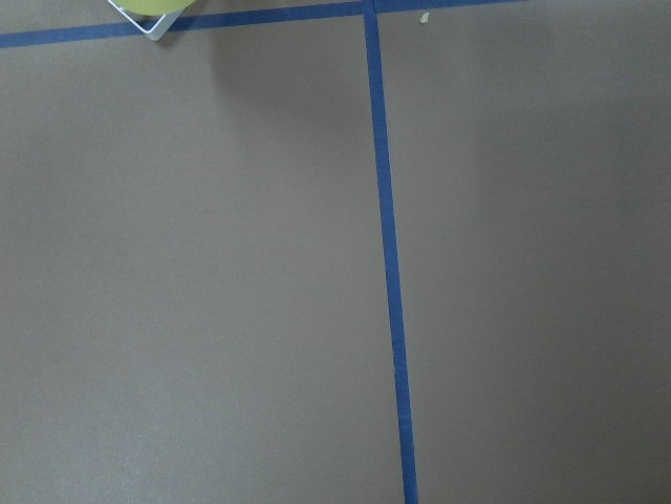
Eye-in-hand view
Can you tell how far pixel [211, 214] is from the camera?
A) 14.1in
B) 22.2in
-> A)
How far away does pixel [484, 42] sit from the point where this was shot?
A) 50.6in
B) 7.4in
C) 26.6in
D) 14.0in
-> D)
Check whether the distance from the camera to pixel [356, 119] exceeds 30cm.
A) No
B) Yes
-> B)
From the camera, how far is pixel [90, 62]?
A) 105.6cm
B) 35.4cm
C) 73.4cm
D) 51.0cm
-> B)
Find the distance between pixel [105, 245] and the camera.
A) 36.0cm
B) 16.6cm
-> A)
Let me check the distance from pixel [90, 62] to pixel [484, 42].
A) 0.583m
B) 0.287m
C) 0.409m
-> B)
